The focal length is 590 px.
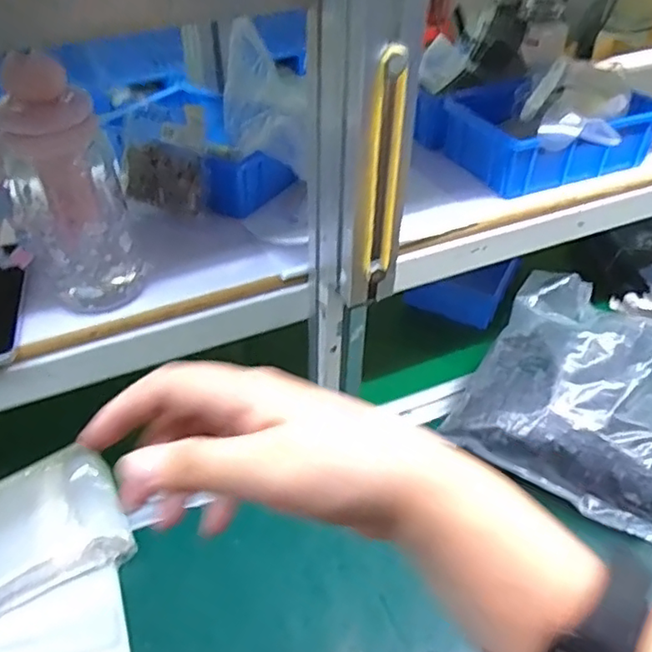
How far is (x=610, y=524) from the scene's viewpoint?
0.58m

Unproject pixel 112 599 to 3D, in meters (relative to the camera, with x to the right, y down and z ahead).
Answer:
(-0.199, 0.255, 0.537)

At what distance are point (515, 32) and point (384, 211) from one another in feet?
1.42

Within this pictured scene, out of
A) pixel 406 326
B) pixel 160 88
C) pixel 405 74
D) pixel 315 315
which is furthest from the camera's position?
pixel 406 326

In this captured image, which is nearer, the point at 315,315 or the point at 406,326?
the point at 315,315

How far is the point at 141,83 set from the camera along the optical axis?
2.152 feet

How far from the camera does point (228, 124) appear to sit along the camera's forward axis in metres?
0.65

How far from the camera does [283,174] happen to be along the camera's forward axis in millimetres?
609

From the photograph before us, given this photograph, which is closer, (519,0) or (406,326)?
(519,0)

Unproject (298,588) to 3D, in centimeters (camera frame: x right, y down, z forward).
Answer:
(-2.6, 24.8, 55.3)

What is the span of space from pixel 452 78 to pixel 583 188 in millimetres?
231

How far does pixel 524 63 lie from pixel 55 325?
602 mm

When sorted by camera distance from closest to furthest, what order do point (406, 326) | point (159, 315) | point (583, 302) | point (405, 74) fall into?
1. point (405, 74)
2. point (159, 315)
3. point (583, 302)
4. point (406, 326)

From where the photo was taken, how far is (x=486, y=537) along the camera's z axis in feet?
0.72

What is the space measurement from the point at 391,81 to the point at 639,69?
0.73 m

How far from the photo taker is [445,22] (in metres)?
0.77

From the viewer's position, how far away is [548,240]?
661 millimetres

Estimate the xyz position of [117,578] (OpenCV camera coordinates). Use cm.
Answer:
(-19.9, 24.1, 55.2)

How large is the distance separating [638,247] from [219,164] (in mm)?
613

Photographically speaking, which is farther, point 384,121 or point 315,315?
point 315,315

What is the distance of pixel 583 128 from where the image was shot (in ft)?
1.86

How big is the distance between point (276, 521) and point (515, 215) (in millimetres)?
398

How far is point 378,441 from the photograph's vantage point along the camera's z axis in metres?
0.23
